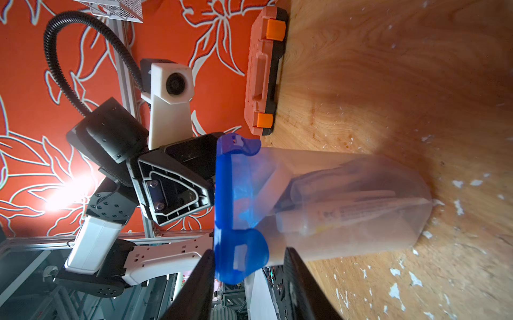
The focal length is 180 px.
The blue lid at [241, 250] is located 0.01 metres from the end effector's fingertips.
